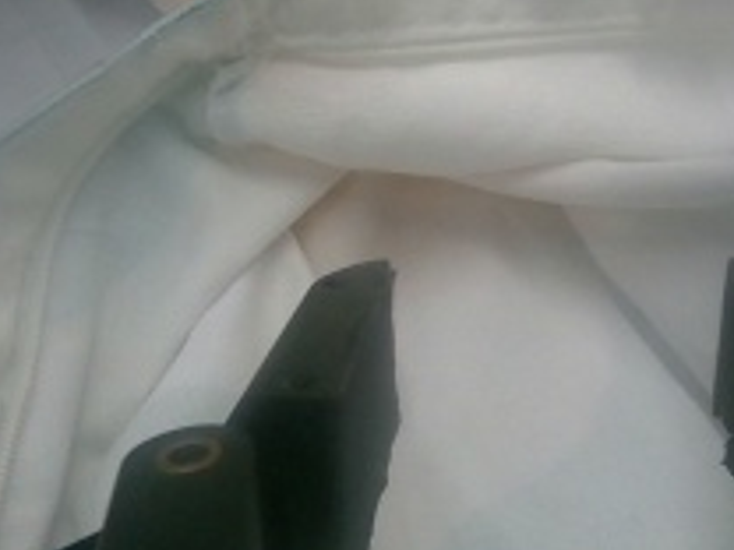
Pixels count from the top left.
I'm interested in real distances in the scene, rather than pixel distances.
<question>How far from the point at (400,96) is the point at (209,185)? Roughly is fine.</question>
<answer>About 53 millimeters, straight-line.</answer>
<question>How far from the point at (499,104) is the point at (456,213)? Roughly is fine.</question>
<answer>About 61 millimeters, straight-line.</answer>
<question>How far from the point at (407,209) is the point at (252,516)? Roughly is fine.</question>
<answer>About 184 millimeters, straight-line.</answer>
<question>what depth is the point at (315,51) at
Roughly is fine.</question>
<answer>The camera is 185 millimeters from the point at (315,51).</answer>
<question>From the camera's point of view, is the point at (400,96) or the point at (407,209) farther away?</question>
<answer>That's the point at (407,209).</answer>
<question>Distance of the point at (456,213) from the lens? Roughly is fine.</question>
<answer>Close to 240 millimeters.</answer>
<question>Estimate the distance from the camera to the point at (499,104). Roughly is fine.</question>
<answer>I'd say 183 millimeters.</answer>
